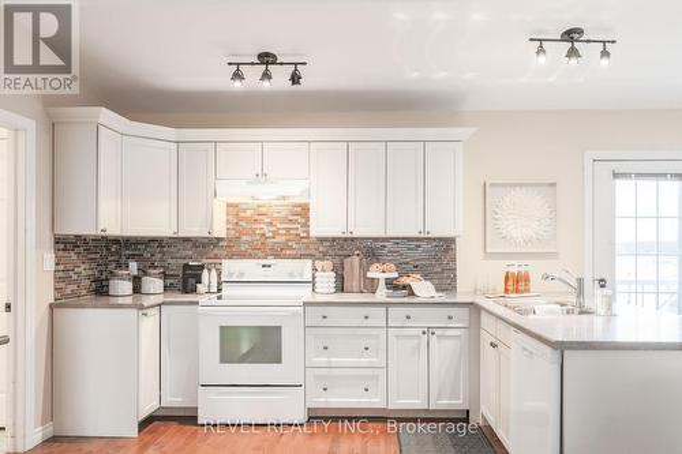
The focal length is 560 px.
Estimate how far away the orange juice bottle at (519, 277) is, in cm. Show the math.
Edge pixels: (519, 264), (519, 293)
Actual size ≈ 23.3 cm
Size in pixels = 293 - 264 = 29 px
Distance = focal length * actual size / size in pixels = 560 * 23.3 / 29 = 449.9 cm
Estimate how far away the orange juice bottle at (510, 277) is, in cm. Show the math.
Edge pixels: (509, 264), (509, 294)
Actual size ≈ 23.9 cm
Size in pixels = 294 - 264 = 30 px
Distance = focal length * actual size / size in pixels = 560 * 23.9 / 30 = 446.1 cm
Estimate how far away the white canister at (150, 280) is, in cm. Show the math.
Edge pixels: (152, 268), (152, 294)
Actual size ≈ 20.2 cm
Size in pixels = 294 - 268 = 26 px
Distance = focal length * actual size / size in pixels = 560 * 20.2 / 26 = 435.1 cm
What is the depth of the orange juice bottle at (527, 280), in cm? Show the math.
Edge pixels: (526, 263), (527, 293)
Actual size ≈ 23.7 cm
Size in pixels = sqrt((527 - 526)^2 + (293 - 263)^2) = 30 px
Distance = focal length * actual size / size in pixels = 560 * 23.7 / 30 = 442.4 cm
